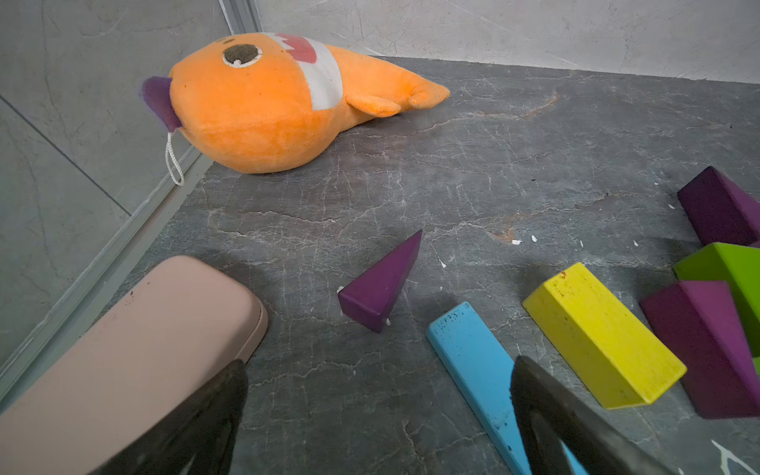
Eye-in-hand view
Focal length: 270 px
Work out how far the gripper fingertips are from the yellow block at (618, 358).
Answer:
approximately 11.6cm
